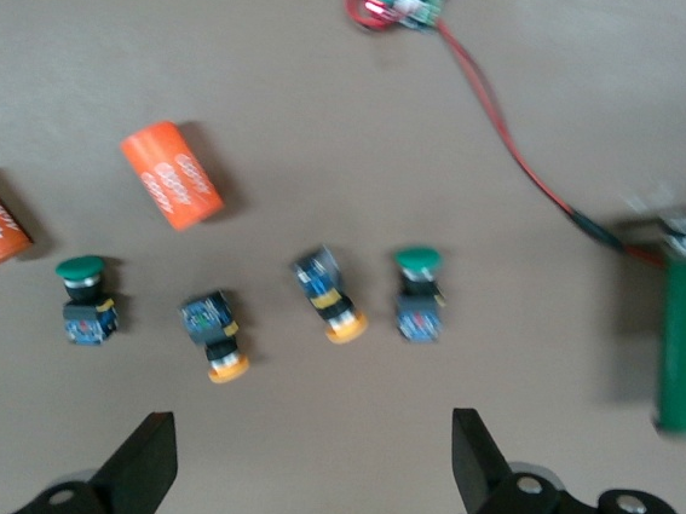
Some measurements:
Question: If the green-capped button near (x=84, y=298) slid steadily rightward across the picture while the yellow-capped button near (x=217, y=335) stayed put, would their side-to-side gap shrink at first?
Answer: yes

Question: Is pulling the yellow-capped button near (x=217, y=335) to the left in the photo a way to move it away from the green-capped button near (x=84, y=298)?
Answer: no

